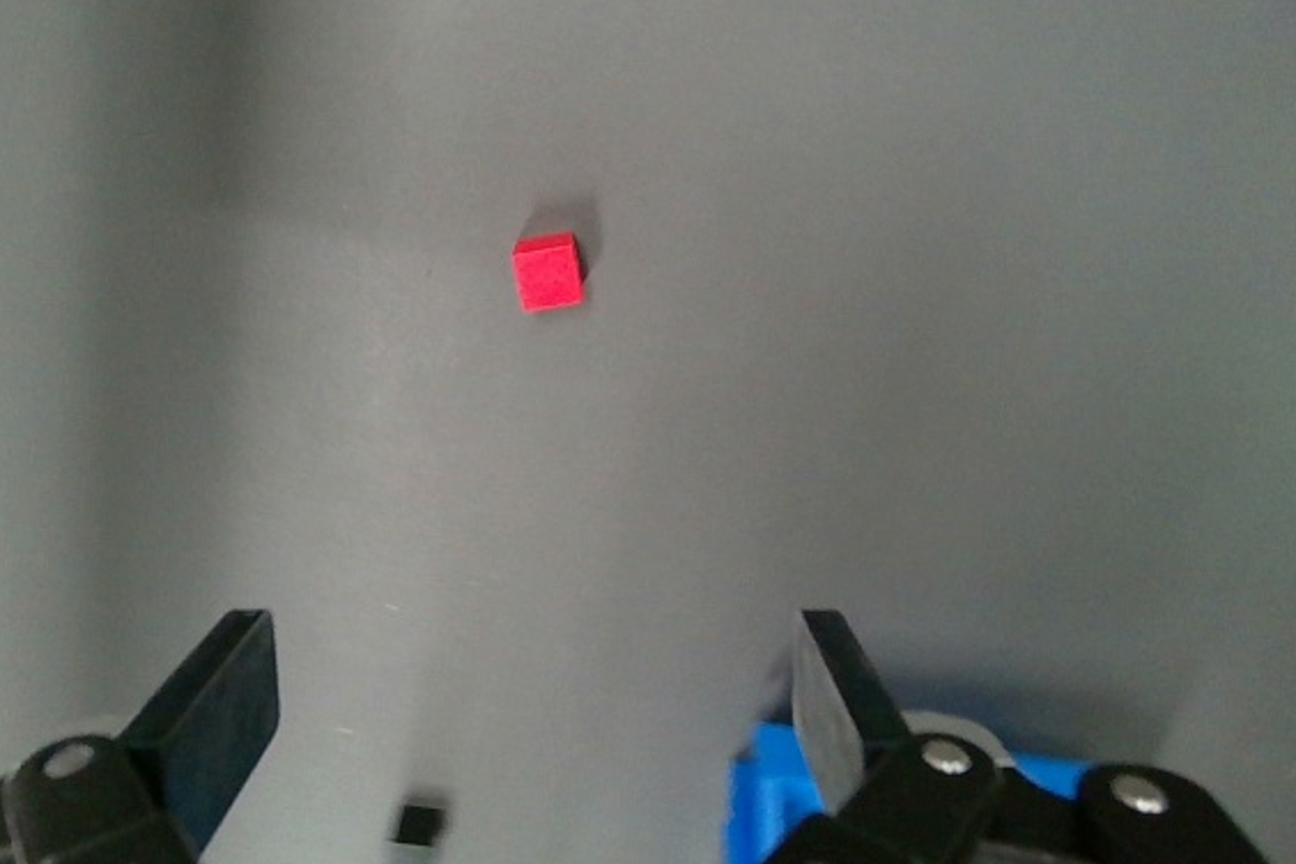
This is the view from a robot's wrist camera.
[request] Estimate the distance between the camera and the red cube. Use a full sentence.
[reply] Relative to the camera, the red cube sits at a depth of 52.8 cm.
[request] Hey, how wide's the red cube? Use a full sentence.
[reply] Side to side, the width of the red cube is about 3.8 cm.
